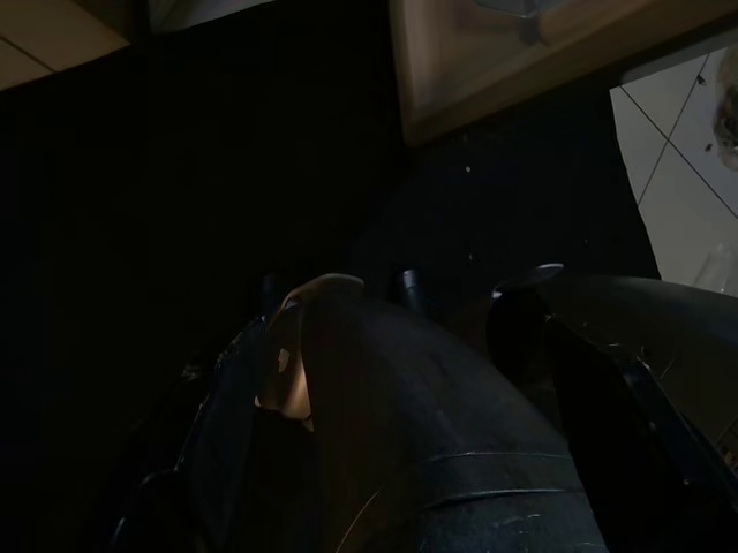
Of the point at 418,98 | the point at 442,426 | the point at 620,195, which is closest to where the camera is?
the point at 442,426

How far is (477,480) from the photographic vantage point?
11.9 centimetres

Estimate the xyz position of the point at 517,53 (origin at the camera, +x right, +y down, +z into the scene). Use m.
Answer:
(0.130, -0.199, 0.409)

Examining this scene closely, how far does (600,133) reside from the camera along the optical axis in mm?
847

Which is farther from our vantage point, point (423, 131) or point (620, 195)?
point (620, 195)

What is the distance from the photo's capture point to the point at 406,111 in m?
0.65

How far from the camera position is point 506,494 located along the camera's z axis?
0.12 metres

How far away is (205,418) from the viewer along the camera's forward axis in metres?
0.07

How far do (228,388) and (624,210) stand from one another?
3.136 feet

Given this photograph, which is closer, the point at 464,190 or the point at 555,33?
the point at 555,33

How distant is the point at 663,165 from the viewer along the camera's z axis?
36.00 inches

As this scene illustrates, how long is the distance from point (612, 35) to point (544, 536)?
34.6 cm

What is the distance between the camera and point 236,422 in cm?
8.9

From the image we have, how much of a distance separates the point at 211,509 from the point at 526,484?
3.25 inches

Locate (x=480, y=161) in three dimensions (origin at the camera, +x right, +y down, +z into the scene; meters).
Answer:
(0.177, -0.187, 0.748)

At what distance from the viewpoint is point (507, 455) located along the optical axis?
12.8cm

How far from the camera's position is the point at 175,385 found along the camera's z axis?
7.9cm

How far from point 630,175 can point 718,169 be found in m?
0.26

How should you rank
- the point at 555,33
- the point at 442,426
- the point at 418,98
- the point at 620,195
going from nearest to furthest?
the point at 442,426, the point at 555,33, the point at 418,98, the point at 620,195

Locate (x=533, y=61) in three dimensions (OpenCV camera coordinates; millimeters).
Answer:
(139, -184, 394)

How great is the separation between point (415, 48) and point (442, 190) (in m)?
0.21

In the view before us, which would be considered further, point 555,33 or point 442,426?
point 555,33

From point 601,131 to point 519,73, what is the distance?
53.0 centimetres
